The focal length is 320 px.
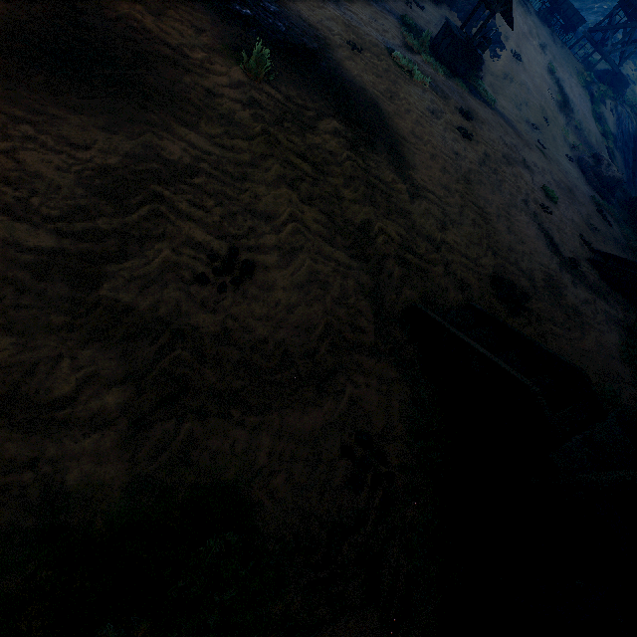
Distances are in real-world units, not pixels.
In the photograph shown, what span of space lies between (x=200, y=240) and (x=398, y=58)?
8914 millimetres

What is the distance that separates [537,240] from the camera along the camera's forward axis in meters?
7.65

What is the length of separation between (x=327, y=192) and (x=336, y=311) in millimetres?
1826

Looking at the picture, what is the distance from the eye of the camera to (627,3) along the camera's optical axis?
2116cm

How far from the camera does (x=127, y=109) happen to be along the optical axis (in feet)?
10.3

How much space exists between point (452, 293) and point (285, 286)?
2.70 m

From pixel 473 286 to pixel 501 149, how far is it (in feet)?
23.2

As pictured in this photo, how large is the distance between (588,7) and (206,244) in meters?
53.4

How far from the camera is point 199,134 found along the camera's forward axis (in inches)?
138

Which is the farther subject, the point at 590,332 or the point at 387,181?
the point at 590,332

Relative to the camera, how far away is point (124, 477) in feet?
6.16

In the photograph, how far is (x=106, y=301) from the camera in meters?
2.25

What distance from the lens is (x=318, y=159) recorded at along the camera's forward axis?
14.5 feet

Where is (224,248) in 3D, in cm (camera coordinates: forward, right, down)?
(297, -88, -65)

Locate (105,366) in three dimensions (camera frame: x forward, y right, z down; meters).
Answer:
(2.09, -1.40, 0.32)

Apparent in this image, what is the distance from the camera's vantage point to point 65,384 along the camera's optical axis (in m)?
1.93

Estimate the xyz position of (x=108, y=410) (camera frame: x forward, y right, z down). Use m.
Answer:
(1.98, -1.31, 0.57)

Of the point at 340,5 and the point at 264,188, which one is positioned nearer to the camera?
the point at 264,188

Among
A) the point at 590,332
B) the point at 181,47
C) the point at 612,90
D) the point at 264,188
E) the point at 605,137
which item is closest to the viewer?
the point at 264,188

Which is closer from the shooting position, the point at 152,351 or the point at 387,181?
the point at 152,351

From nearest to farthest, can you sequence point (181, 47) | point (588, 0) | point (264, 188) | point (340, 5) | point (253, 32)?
point (264, 188), point (181, 47), point (253, 32), point (340, 5), point (588, 0)

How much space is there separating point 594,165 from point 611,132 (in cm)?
1138

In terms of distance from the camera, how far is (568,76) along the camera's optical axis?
21.7 m
